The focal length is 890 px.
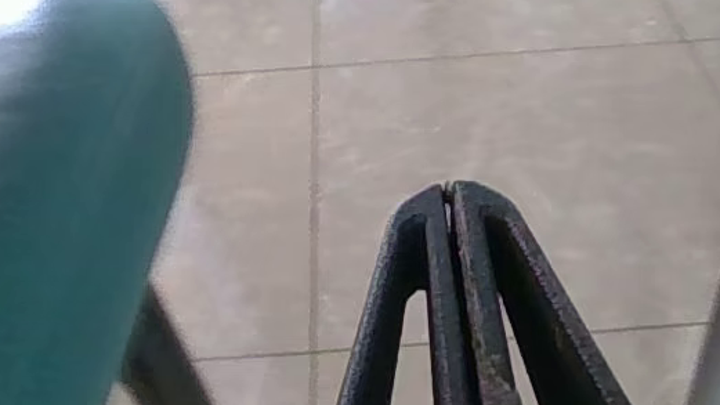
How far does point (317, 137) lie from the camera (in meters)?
1.32

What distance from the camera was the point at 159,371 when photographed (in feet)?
1.67

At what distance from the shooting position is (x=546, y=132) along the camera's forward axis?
4.293ft

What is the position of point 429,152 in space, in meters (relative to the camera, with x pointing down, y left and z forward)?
(-0.071, -0.102, 1.288)

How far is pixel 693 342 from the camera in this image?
99.2 cm

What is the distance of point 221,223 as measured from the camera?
119.5 cm

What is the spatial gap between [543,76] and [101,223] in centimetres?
122.1

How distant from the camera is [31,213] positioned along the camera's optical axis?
0.25m

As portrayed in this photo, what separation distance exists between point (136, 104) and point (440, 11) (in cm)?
131.9

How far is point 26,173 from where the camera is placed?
257 mm

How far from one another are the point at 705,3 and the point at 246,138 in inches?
32.80

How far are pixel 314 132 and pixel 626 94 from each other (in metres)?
0.48

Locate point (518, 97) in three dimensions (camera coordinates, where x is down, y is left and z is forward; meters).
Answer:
(-0.162, -0.249, 1.380)

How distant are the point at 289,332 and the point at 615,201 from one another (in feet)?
1.56

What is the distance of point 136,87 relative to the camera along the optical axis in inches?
12.42

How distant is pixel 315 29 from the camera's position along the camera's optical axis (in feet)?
5.10

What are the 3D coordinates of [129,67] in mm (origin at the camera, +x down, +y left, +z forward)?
(-48, 81, 318)
